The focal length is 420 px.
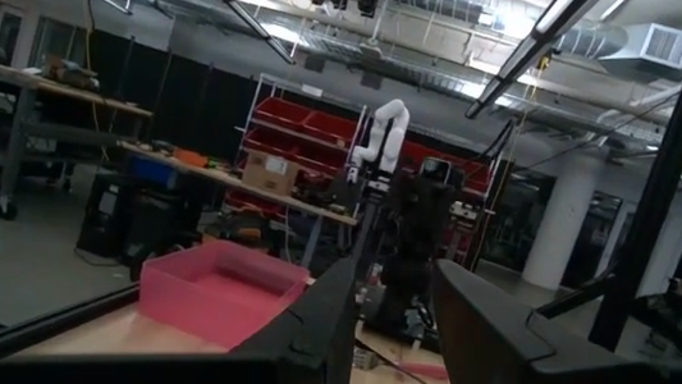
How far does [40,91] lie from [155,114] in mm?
1173

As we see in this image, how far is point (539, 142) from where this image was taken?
15.343 ft

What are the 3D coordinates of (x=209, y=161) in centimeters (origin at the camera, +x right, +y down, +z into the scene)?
(-99.8, -22.5, 322.0)

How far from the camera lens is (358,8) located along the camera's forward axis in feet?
12.32

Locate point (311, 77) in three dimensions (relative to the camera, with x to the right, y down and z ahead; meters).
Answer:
(-0.324, -1.279, 4.730)

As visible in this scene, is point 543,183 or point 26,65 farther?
point 543,183

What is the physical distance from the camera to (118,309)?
0.56 meters

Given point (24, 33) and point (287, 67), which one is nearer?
point (24, 33)

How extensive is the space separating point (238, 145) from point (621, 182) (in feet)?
13.96

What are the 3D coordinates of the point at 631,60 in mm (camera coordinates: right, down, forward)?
(2148, -972, 2960)

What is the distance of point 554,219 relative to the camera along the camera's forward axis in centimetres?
458.3

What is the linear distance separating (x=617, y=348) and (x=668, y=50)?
3.06 metres

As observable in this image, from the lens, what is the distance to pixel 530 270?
460.4cm

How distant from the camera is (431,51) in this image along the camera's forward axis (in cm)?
390.6

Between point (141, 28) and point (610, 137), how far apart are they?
521.3 cm

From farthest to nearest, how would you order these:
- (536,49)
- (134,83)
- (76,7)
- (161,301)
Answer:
(134,83)
(76,7)
(536,49)
(161,301)

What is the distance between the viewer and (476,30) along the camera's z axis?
3.70m

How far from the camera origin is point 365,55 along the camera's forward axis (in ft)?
14.64

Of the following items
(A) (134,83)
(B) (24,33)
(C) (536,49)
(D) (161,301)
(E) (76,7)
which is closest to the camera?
(D) (161,301)

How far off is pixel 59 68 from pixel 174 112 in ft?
3.36

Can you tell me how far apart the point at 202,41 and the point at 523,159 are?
151.83 inches

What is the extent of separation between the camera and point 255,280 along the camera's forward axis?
30.84 inches

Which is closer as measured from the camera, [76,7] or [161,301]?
[161,301]
